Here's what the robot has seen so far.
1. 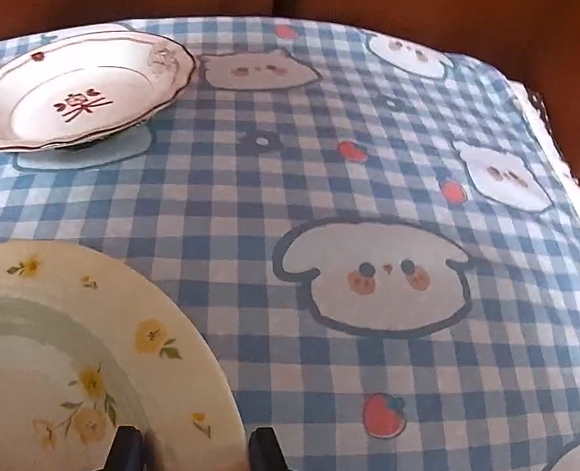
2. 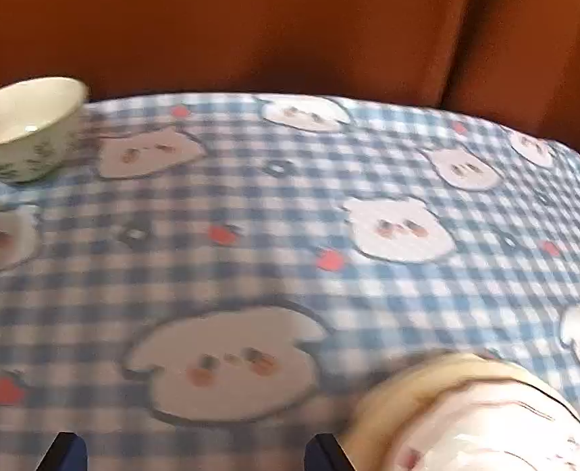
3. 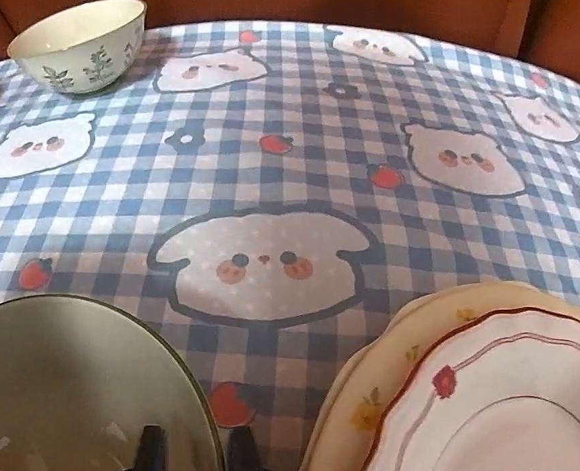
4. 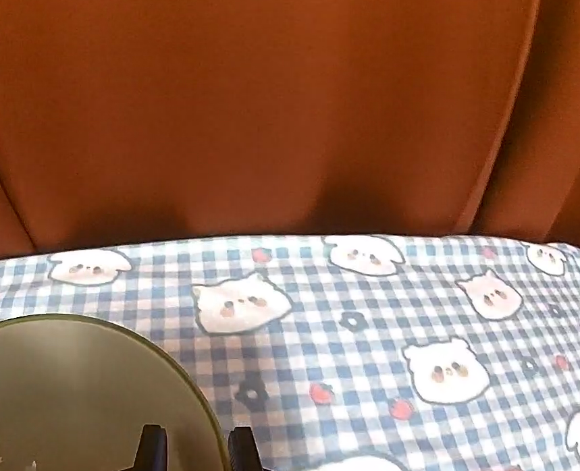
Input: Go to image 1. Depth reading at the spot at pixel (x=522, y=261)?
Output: 26.9 centimetres
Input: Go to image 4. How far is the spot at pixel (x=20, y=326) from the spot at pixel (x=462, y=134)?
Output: 49.9 centimetres
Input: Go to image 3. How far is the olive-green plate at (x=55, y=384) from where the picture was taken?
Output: 12.8 centimetres
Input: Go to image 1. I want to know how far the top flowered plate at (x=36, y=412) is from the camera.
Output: 12.3 centimetres
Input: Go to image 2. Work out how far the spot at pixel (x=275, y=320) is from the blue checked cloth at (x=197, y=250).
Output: 7.7 centimetres
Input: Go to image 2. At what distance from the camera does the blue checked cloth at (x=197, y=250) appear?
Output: 28.8 centimetres
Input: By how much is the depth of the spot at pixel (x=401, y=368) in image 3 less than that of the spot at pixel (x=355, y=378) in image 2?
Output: 8.9 centimetres
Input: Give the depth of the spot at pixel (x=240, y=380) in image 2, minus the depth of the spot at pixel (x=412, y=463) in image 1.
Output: 5.8 centimetres
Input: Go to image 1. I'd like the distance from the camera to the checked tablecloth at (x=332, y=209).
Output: 25.5 centimetres
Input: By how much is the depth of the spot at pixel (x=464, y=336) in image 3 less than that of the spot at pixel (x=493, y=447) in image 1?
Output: 2.7 centimetres
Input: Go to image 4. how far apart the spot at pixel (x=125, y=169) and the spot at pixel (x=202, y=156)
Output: 8.5 centimetres
